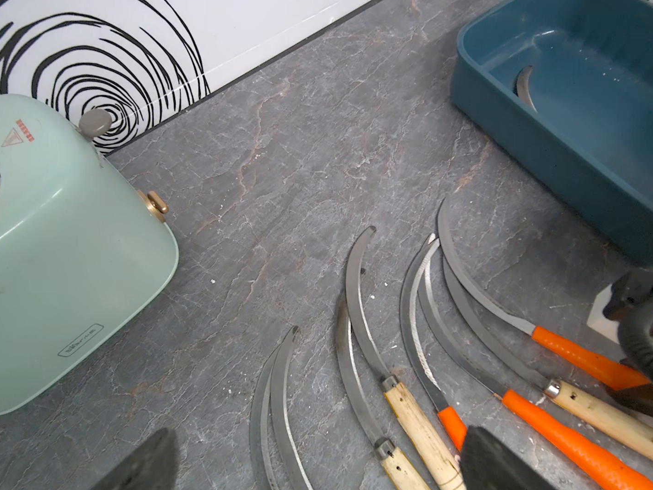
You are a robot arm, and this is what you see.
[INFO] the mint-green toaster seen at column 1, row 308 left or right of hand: Left
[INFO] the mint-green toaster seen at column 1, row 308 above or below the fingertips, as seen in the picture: Above
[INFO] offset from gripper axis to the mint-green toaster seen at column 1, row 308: 21.6 cm to the left; 3.2 cm down
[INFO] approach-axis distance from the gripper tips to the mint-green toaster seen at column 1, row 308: 11.3 cm
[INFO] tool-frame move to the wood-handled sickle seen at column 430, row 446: 9.4 cm to the right; 15.8 cm down; 10.5 cm forward
